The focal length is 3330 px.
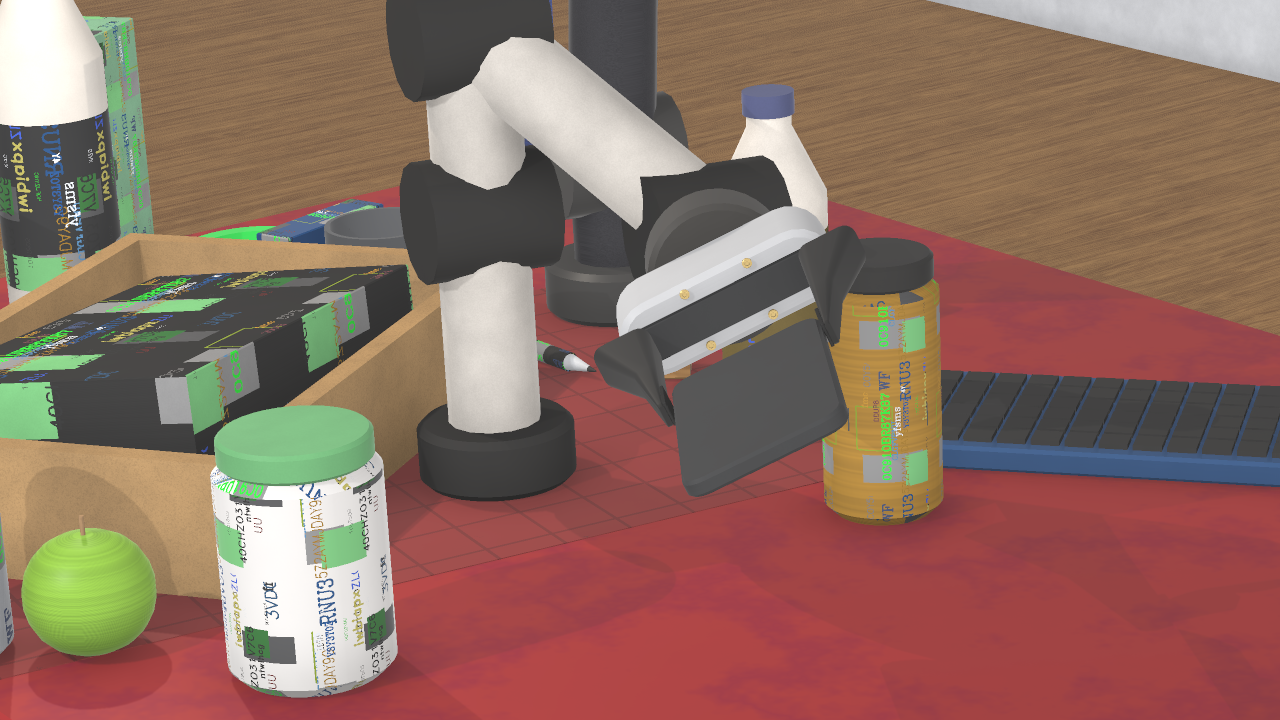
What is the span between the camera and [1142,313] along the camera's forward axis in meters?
2.116

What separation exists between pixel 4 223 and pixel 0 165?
3.9 cm

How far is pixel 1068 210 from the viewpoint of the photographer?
4.636 meters

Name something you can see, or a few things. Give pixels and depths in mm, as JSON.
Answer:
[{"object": "phone", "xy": [757, 407], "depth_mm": 1433}]

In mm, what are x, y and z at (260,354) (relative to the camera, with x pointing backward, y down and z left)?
(-1826, -3, 208)

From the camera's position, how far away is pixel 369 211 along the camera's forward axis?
2.147m

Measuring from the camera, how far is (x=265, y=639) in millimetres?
1599

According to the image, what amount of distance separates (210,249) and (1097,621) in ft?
2.287

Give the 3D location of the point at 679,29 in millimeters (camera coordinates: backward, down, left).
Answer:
(-5825, -578, -69)

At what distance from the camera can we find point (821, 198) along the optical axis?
6.229 feet

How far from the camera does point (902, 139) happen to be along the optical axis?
5.043 metres

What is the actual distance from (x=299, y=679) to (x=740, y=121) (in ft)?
11.958

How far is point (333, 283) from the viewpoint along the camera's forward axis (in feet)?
6.486

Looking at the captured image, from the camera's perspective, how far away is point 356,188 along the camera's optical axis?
4926mm

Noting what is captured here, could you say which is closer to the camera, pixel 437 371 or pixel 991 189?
pixel 437 371

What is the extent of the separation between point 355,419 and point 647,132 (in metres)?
0.262

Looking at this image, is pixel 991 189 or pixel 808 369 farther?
pixel 991 189

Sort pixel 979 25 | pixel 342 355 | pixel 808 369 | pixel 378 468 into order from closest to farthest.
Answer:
1. pixel 808 369
2. pixel 378 468
3. pixel 342 355
4. pixel 979 25
